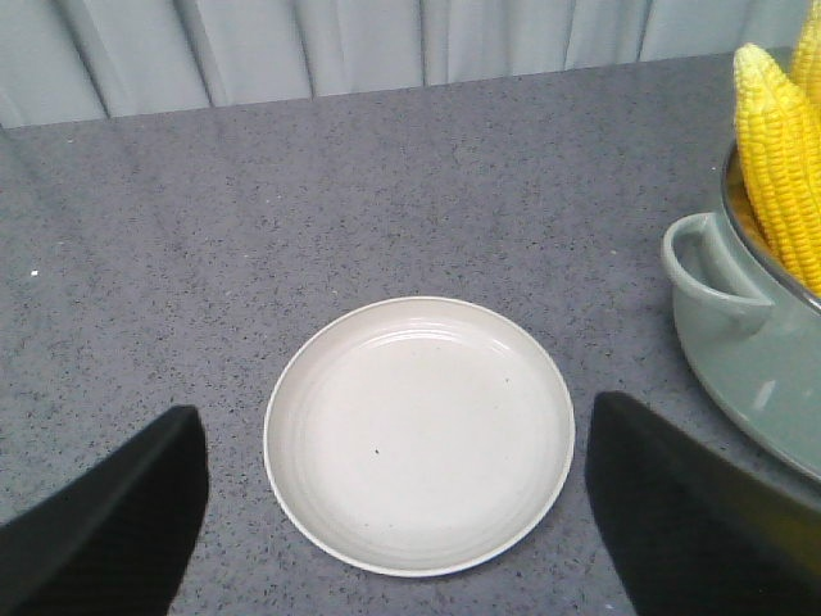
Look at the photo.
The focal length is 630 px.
> How would the gripper need to translate, in its own coordinates, for its tips to touch the corn at 776,116? In centimeters, please.
The hand-frame displacement from the fingertips to the corn at 776,116 is 20.2 cm right, 2.9 cm up and 23.8 cm forward.
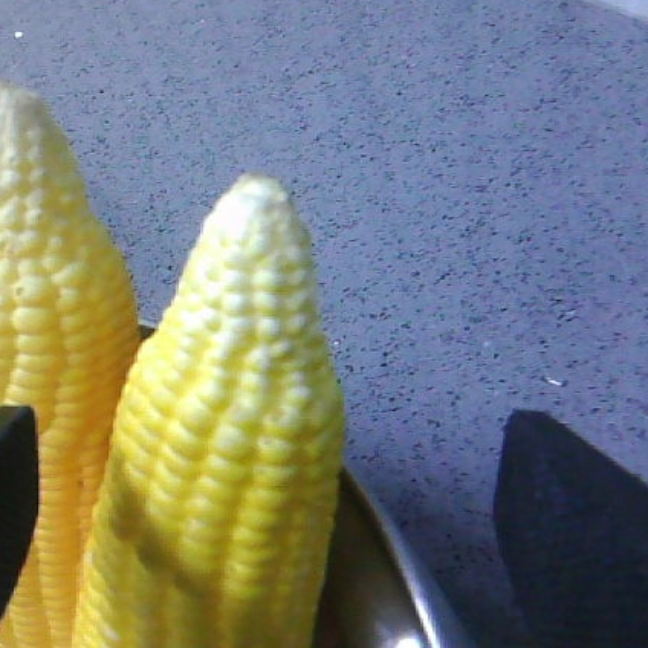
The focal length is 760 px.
> How would the gripper need to translate, in its own coordinates, for its tips to touch the corn at 205,554? In centimeters, please.
The hand-frame displacement from the fingertips to the corn at 205,554 is 1.2 cm left, 1.5 cm down and 0.2 cm back.
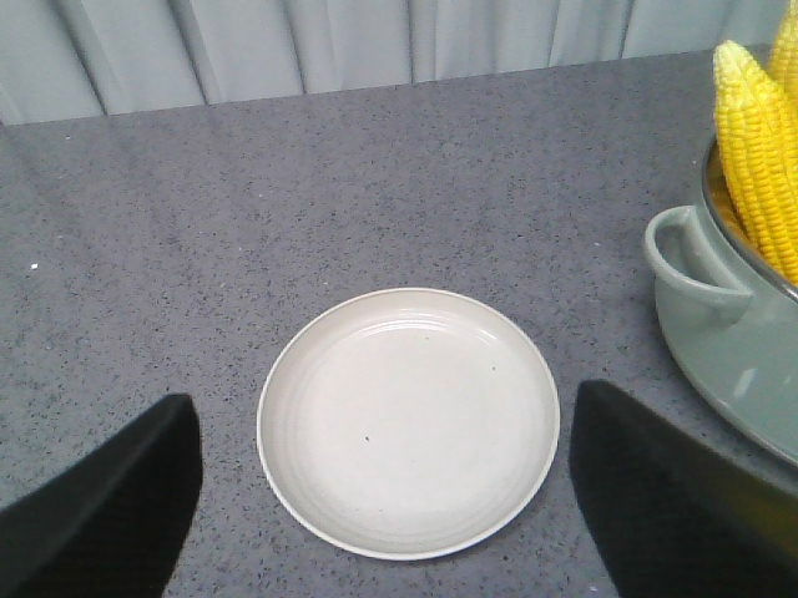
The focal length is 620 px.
> How would the gripper need to translate, in its own coordinates, for its tips to touch the corn at 754,111? In centimeters, please.
The hand-frame displacement from the fingertips to the corn at 754,111 is 20.2 cm right, 2.9 cm up and 23.8 cm forward.
